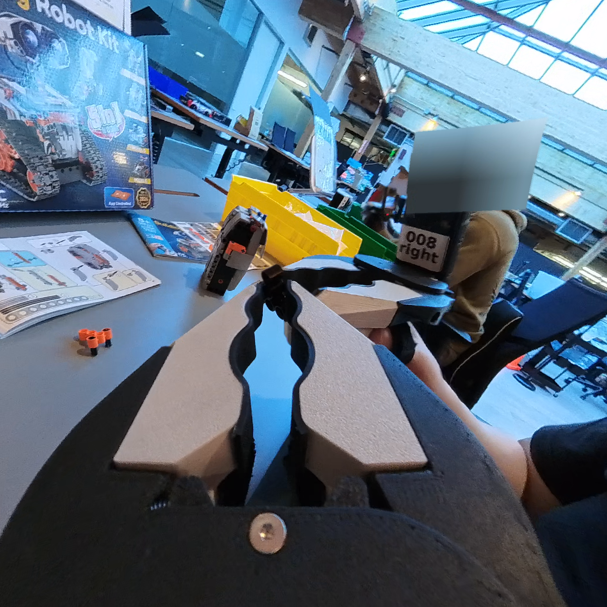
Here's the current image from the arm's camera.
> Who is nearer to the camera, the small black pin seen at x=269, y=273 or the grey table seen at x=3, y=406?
the small black pin
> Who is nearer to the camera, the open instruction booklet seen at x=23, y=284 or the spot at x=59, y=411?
the spot at x=59, y=411
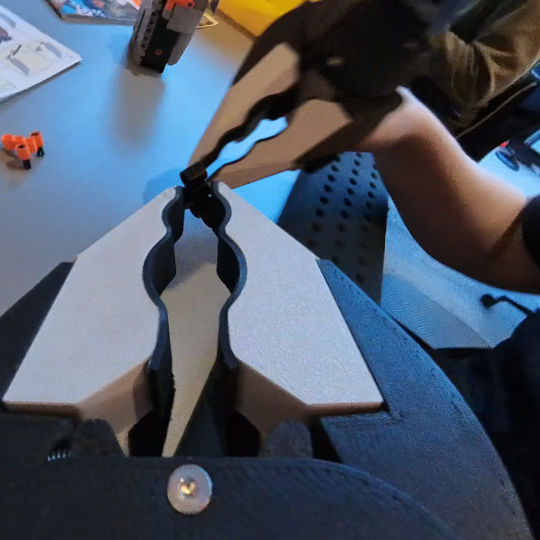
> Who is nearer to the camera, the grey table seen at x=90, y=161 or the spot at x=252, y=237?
the spot at x=252, y=237
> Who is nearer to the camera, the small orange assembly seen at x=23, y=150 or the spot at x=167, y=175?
the small orange assembly seen at x=23, y=150
